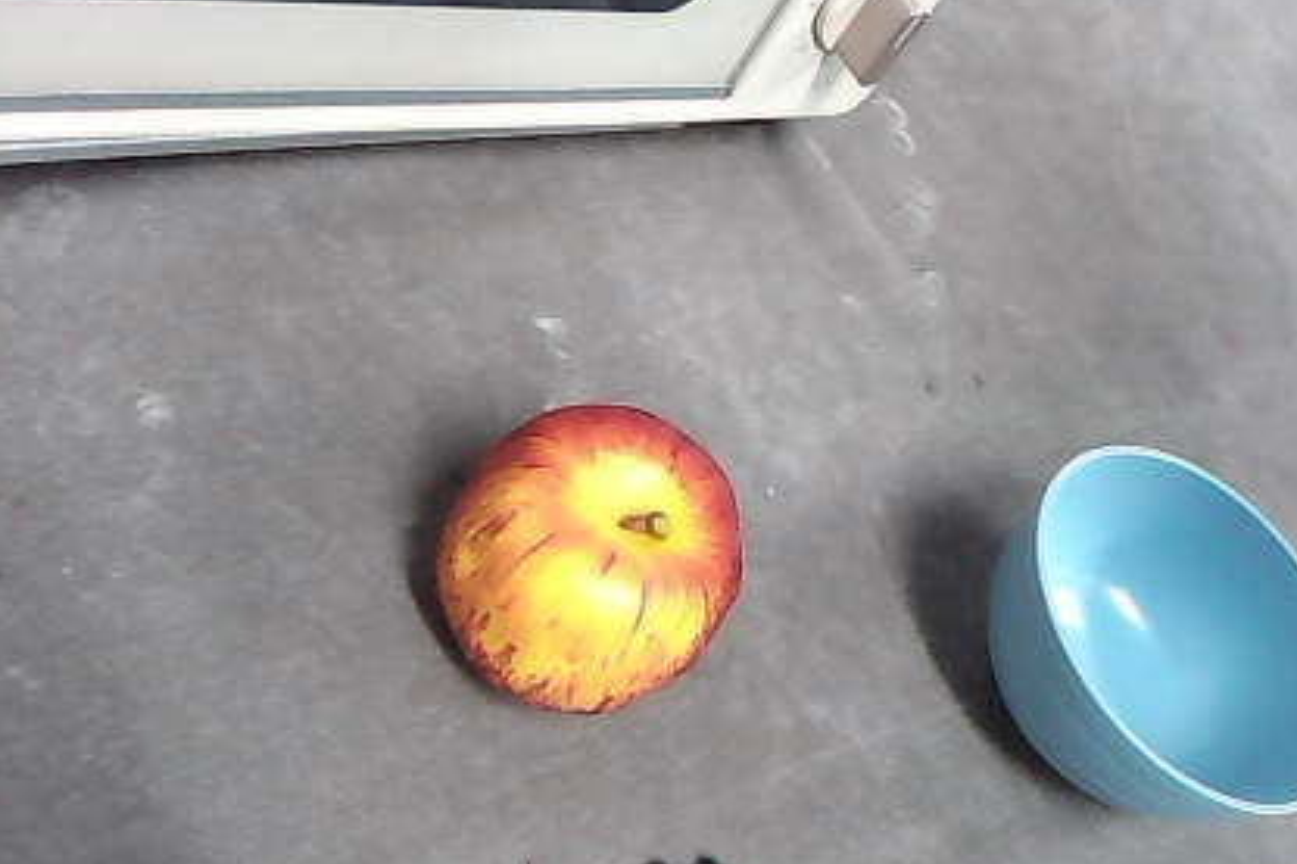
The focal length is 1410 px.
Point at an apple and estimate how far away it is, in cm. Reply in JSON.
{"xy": [590, 559], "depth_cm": 33.0}
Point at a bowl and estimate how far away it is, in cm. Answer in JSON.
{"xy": [1176, 631], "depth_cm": 47.8}
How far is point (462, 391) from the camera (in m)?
0.416
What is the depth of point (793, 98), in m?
0.491
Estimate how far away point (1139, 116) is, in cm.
67.8
